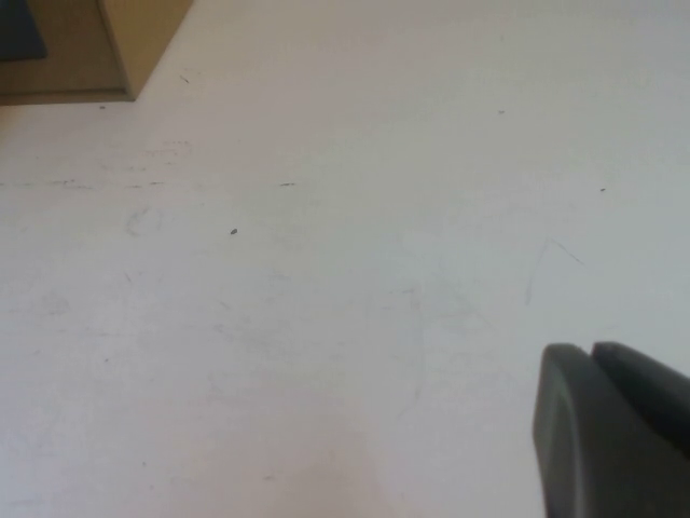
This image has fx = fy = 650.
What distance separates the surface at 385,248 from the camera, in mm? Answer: It's 322 millimetres away.
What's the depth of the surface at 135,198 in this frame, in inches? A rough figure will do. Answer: Approximately 15 inches.
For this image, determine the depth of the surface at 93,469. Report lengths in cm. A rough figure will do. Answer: Approximately 25 centimetres.
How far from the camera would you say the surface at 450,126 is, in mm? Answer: 394 millimetres.
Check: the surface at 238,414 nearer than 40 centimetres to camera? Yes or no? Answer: yes
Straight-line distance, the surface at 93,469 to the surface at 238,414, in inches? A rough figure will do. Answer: Roughly 2 inches.
